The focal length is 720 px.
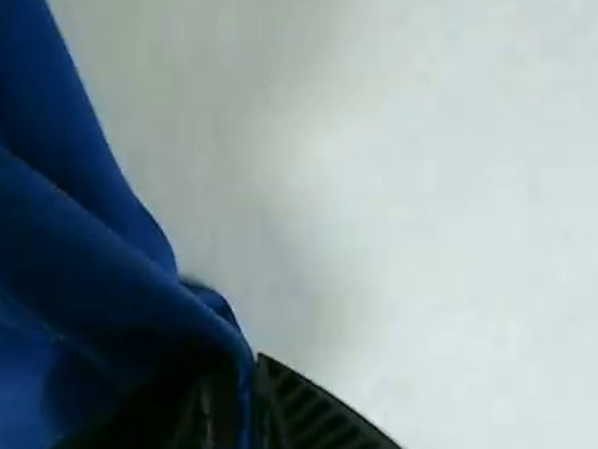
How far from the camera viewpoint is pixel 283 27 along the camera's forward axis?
0.171 meters

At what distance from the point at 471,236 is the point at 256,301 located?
0.060 meters

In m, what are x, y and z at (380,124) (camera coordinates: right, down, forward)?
(0.020, -0.025, 0.182)

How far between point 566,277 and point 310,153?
0.082 m

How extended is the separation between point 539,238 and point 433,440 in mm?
64

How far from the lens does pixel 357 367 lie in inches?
7.71

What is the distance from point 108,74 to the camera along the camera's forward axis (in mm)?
163

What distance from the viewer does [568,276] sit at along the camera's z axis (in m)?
0.205

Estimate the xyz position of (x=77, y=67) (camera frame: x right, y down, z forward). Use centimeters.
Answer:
(-5.0, -3.5, 16.1)

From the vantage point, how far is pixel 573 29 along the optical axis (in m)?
0.188

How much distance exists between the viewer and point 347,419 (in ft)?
0.369

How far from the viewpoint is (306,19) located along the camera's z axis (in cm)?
17.2

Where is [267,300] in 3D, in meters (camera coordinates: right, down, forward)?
(-0.008, 0.020, 0.185)

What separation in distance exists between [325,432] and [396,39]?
10.4 cm

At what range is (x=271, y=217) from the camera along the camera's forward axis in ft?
0.592

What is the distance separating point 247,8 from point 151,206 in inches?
2.00

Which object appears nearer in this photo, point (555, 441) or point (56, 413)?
point (56, 413)

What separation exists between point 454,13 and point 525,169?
0.045 metres

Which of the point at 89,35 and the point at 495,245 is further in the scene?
the point at 495,245

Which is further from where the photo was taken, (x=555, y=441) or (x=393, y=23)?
(x=555, y=441)

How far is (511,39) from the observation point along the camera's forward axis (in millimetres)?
185
